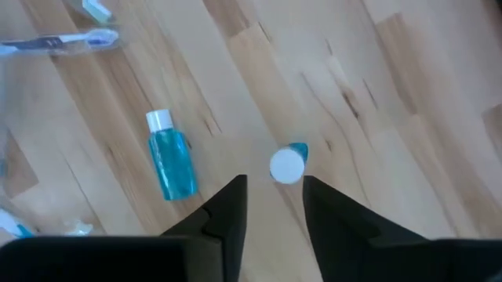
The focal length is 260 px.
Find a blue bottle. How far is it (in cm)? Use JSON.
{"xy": [169, 151], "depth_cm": 25.1}
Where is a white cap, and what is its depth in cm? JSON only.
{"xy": [159, 120], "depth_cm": 24.7}
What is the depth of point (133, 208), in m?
0.282
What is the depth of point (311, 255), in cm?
26.5
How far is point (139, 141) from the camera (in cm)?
27.3
